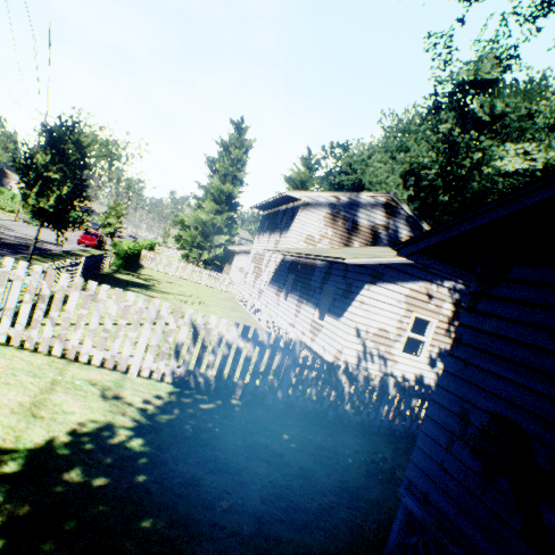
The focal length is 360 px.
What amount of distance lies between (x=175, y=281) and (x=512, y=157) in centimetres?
2870

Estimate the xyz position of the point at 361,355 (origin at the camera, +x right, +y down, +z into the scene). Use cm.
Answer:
(284, 268, 1277)

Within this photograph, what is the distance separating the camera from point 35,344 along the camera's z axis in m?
8.37

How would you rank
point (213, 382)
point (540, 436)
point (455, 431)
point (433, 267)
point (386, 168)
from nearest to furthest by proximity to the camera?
point (540, 436) → point (455, 431) → point (433, 267) → point (213, 382) → point (386, 168)

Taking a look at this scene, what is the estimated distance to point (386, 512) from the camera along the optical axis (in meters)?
6.60

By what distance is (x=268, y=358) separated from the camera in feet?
30.6

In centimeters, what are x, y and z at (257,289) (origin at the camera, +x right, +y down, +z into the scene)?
(-147, 84, 2566)

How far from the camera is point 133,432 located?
6198 millimetres

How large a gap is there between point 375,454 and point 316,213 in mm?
15693

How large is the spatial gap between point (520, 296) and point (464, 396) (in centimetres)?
145

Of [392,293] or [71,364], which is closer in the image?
[71,364]

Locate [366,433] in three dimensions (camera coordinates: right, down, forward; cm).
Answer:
(242, 429, 1018)

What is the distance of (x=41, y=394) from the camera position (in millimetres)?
6346

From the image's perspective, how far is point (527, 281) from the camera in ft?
15.2

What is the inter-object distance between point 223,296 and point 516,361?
1112 inches

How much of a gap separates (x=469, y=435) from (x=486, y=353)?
1043 millimetres

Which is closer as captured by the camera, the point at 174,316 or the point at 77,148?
the point at 174,316

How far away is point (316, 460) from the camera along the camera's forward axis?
763 centimetres

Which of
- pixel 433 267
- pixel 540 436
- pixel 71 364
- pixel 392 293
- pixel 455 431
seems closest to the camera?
pixel 540 436

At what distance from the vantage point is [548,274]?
4.43 m

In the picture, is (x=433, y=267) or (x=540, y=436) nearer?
(x=540, y=436)

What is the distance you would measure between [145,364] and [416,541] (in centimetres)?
629

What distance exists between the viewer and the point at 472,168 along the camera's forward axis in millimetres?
28348
